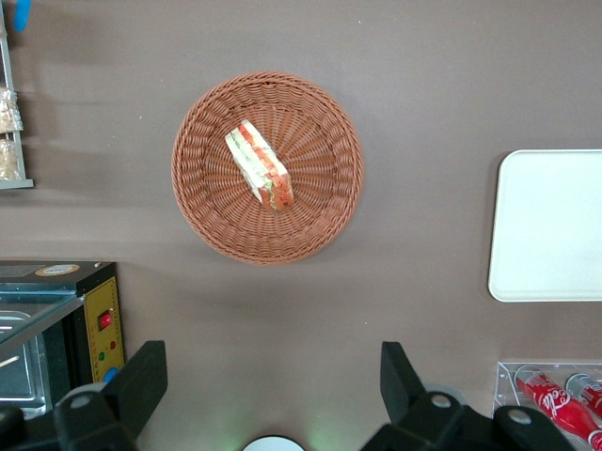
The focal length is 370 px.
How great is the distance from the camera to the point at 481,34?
572mm

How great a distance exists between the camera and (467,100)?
1.937ft

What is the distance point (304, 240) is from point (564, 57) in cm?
50.7

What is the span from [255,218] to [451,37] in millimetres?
428

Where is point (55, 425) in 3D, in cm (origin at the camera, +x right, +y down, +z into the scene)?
(-6.7, 5.3, 9.8)

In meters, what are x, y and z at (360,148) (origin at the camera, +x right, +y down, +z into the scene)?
(0.087, -0.124, 0.556)

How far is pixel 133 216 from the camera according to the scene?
2.070 feet

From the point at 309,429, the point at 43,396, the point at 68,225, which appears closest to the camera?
the point at 43,396

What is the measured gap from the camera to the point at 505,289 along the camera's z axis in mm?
647

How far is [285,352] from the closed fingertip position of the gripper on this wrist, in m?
0.544

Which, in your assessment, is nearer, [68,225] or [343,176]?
[343,176]

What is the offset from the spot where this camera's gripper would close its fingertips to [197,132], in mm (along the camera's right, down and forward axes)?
(-154, -204, 403)

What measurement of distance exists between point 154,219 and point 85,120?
0.196 meters

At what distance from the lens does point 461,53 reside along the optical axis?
577 mm

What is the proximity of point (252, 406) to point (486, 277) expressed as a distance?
0.498 metres

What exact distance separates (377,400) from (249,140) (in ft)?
1.750

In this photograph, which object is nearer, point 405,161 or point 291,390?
point 405,161

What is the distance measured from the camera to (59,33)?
57.6cm

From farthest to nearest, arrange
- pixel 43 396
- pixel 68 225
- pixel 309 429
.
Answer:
1. pixel 309 429
2. pixel 68 225
3. pixel 43 396

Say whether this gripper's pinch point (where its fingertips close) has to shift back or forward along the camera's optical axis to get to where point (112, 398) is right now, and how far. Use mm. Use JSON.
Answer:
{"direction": "back", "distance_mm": 51}

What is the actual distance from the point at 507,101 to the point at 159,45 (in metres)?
0.569

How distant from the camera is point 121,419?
113mm

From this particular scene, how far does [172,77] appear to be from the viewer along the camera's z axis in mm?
587

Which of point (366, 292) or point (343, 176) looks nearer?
point (343, 176)

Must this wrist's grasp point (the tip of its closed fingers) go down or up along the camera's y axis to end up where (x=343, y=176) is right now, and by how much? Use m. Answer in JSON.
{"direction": "up", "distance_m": 0.139}

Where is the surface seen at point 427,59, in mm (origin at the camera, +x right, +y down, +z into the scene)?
(198, -273, 580)

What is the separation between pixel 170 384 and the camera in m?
0.692
